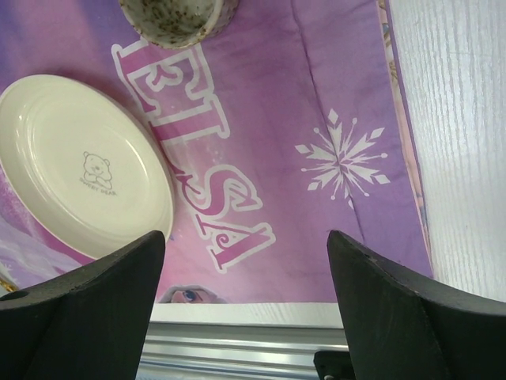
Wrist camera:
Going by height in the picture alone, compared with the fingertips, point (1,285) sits lower.
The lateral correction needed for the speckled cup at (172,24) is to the left.
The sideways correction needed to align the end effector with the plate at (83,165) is 168 mm to the left.
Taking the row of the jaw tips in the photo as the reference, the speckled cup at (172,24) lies above it.
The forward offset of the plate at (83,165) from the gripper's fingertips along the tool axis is 142 mm.
